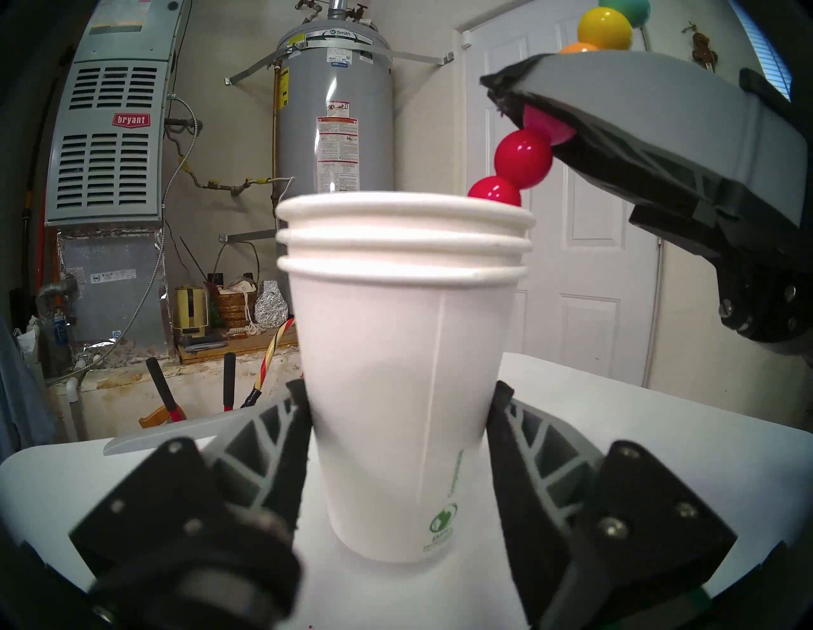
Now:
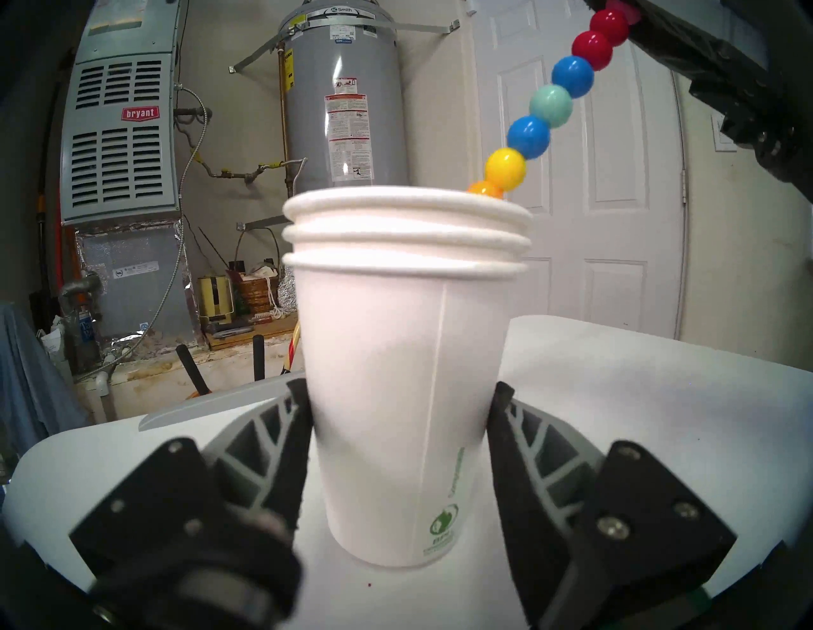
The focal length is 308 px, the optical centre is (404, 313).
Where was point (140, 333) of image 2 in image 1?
[112, 341]
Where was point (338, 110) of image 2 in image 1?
[329, 133]
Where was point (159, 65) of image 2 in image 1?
[154, 73]
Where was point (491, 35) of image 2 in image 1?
[483, 70]
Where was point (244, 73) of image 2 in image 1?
[239, 86]
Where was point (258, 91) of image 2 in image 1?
[252, 105]
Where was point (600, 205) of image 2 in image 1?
[576, 243]
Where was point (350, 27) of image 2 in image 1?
[347, 51]
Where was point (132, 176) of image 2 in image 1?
[118, 182]
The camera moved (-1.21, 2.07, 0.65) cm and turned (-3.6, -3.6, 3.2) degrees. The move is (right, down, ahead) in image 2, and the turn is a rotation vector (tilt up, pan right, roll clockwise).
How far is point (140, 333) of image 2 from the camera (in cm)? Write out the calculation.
Match in image 1: (112, 341)
Lens distortion: too large to triangulate
Depth: about 95.7 cm
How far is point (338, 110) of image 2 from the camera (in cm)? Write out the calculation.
Match in image 1: (329, 133)
Lens distortion: too large to triangulate
Depth: about 127.4 cm
